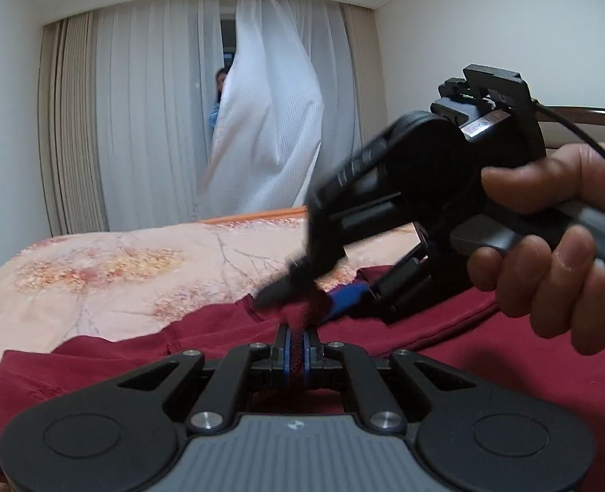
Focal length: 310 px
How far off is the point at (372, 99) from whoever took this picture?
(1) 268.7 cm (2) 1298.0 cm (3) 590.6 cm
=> (1)
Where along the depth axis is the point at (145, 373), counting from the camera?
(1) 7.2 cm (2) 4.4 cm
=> (1)
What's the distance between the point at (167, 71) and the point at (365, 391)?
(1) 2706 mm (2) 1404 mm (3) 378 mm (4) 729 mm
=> (1)
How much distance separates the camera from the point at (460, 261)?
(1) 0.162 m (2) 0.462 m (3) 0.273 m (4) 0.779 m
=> (1)
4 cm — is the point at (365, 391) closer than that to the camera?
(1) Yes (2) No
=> (2)
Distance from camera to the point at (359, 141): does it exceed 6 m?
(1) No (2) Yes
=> (1)
